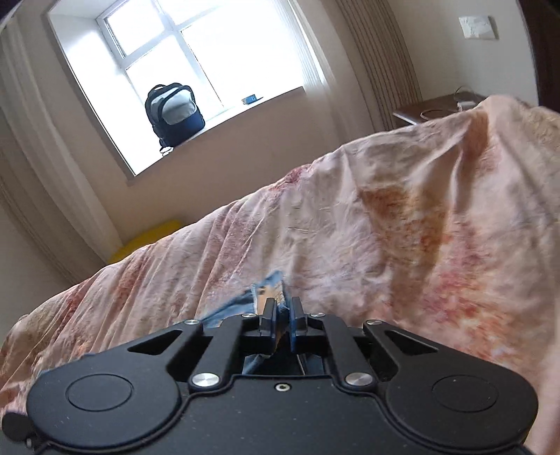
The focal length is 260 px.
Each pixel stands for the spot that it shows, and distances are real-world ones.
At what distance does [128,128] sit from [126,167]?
1.058 feet

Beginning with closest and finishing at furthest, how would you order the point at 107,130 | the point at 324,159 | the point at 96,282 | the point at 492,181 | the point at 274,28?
the point at 492,181
the point at 324,159
the point at 96,282
the point at 107,130
the point at 274,28

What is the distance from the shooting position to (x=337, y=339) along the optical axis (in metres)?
0.078

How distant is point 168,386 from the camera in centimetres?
4.9

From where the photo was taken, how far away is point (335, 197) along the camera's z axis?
11.49 inches

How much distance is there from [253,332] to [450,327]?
0.148 meters

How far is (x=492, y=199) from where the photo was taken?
195 millimetres

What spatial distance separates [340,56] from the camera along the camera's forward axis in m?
0.968

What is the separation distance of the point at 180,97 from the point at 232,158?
505 millimetres

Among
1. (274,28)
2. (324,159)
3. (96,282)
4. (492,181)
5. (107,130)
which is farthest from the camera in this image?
(274,28)

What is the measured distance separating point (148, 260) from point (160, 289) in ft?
0.313

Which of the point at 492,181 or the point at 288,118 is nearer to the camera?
the point at 492,181

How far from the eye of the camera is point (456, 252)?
19.0 cm

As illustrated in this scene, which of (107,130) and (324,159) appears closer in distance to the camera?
(324,159)

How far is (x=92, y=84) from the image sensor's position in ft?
3.651

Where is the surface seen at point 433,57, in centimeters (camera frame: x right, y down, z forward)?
(61.0, -74.8, 74.1)

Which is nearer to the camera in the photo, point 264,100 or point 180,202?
point 264,100

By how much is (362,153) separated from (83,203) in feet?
5.599

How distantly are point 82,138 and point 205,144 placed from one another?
2.807ft

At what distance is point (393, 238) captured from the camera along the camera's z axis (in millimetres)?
231

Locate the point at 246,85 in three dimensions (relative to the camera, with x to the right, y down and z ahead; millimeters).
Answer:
(-275, -1128, 1645)

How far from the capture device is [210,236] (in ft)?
1.227

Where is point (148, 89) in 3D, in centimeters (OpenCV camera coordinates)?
(-106.4, -118.6, 159.4)
